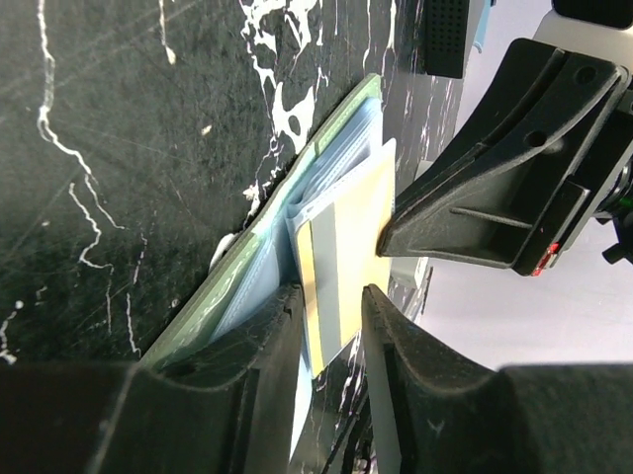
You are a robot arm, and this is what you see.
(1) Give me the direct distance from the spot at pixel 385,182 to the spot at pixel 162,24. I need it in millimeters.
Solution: 107 mm.
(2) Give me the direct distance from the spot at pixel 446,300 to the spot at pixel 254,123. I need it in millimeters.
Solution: 658 mm.
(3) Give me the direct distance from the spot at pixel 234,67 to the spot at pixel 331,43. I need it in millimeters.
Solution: 57 mm.
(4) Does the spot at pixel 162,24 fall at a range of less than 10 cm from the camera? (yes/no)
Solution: Yes.
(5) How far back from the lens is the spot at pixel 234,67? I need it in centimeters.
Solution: 9.7 cm.
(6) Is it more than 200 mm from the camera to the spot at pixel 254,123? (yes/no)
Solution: No.
